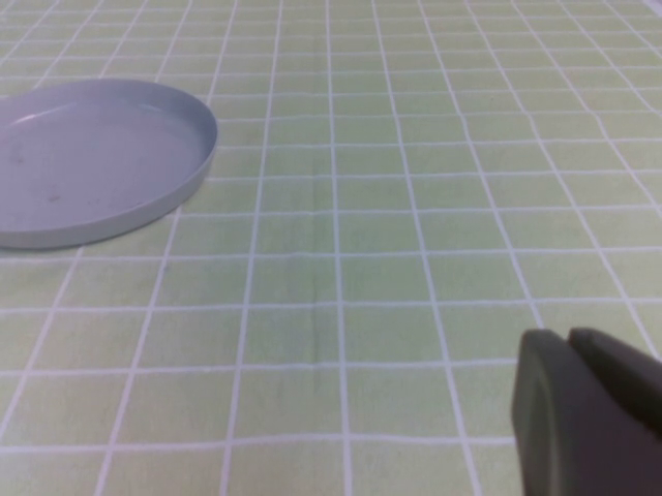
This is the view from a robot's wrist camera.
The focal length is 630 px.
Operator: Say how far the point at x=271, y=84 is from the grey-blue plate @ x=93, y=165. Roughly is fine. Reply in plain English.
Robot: Taking depth into account, the point at x=271, y=84 and the grey-blue plate @ x=93, y=165 are 18 cm apart.
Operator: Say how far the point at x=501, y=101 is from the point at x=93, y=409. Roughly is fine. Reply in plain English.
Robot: Taking depth into account, the point at x=501, y=101 and the point at x=93, y=409 are 40 cm apart.
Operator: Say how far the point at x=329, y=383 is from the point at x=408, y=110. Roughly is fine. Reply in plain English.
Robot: Taking depth into account, the point at x=329, y=383 and the point at x=408, y=110 are 29 cm apart.
